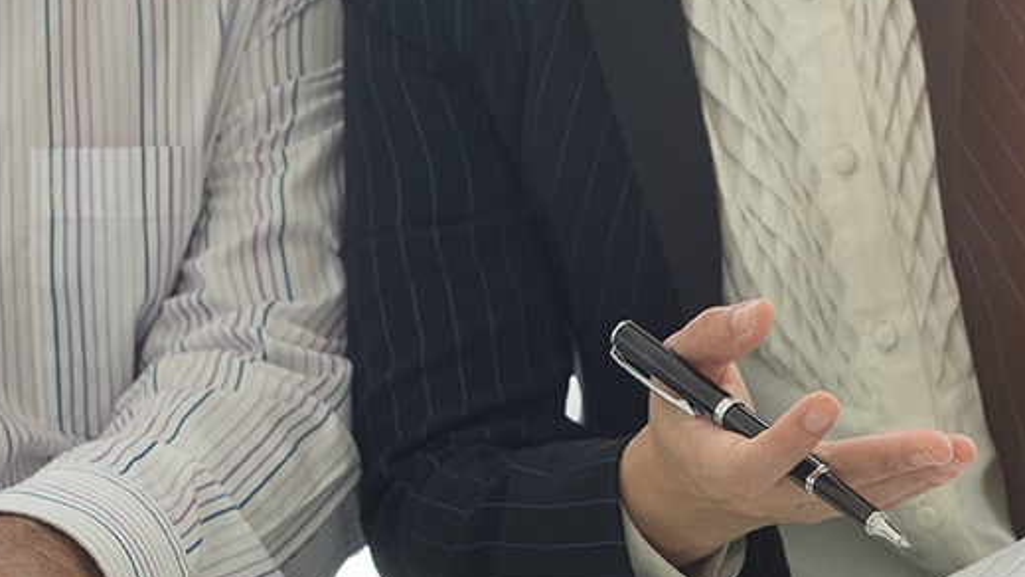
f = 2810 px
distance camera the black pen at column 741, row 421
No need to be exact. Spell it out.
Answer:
one hundred thirteen centimetres
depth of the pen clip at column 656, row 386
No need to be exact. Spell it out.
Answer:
one hundred sixteen centimetres
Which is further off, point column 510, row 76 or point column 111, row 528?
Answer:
point column 510, row 76
